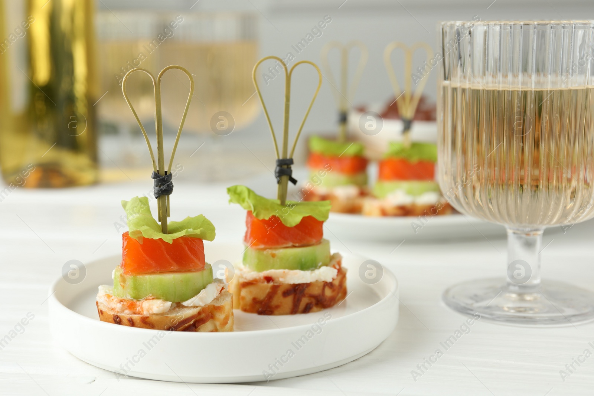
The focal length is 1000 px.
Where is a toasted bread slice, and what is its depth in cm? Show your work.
Pixel: (179, 316)
Edges: (100, 318), (232, 315)
Span in pixels = √((232 − 100)² + (318 − 315)²) = 132 px
Actual span ≈ 5.8 cm
Depth = focal length × actual span / span in pixels = 1000 × 5.8 / 132 = 43.9 cm
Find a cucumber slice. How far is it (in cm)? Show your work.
Pixel: (162, 284)
Edges: (113, 287), (212, 281)
Span in pixels = √((212 − 113)² + (287 − 281)²) = 99 px
Actual span ≈ 4.4 cm
Depth = focal length × actual span / span in pixels = 1000 × 4.4 / 99 = 44.4 cm
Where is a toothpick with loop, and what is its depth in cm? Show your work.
Pixel: (160, 164)
Edges: (161, 71), (165, 233)
Span in pixels = √((165 − 161)² + (233 − 71)²) = 162 px
Actual span ≈ 7.3 cm
Depth = focal length × actual span / span in pixels = 1000 × 7.3 / 162 = 45.1 cm
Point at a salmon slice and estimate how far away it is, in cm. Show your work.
Pixel: (161, 255)
Edges: (121, 256), (204, 254)
Span in pixels = √((204 − 121)² + (256 − 254)²) = 83 px
Actual span ≈ 3.6 cm
Depth = focal length × actual span / span in pixels = 1000 × 3.6 / 83 = 43.4 cm
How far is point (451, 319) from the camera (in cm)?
48.7
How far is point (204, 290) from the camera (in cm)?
44.7
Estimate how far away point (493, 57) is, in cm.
47.9
